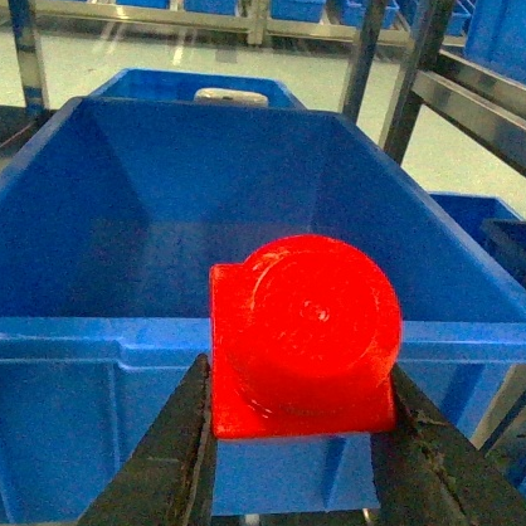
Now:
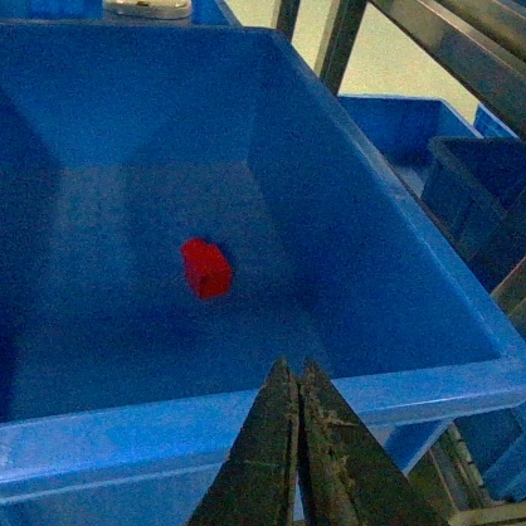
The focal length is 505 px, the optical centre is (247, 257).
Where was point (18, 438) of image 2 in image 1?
[145, 327]
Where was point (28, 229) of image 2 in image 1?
[120, 264]
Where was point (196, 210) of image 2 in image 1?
hidden
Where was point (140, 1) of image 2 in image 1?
[225, 96]
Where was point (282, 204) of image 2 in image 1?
hidden
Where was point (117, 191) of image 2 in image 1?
[196, 241]
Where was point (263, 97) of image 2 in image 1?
[327, 167]
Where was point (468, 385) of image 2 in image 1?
[498, 336]
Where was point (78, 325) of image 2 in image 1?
hidden
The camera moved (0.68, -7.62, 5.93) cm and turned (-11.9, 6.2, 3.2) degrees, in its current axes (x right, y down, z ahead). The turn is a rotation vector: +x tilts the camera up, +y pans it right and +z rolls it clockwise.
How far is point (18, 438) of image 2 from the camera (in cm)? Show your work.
In image 1: (145, 327)
Lens distortion: small
With the camera's turn undone = (145, 327) rotated by (11.9, -6.2, -3.2) degrees = (89, 229)
Shift in y = 229 - 438 = -209 px
Pixels from centre = 229 - 257 = -28 px
Depth = (focal length * move down - pixels from centre * move ahead) / shift = (505 * (-7.62) - (-28) * 5.93) / (-209) = (-3848.1 - (-166.04)) / (-209) = -3682.06 / (-209) = 17.6 cm
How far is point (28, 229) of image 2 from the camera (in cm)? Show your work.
In image 1: (120, 264)
Lens distortion: small
With the camera's turn undone = (120, 264) rotated by (11.9, -6.2, -3.2) degrees = (55, 165)
Shift in y = 165 - 229 = -64 px
Pixels from centre = 165 - 257 = -92 px
Depth = (focal length * move down - pixels from centre * move ahead) / shift = (505 * (-7.62) - (-92) * 5.93) / (-64) = (-3848.1 - (-545.56)) / (-64) = -3302.54 / (-64) = 51.6 cm
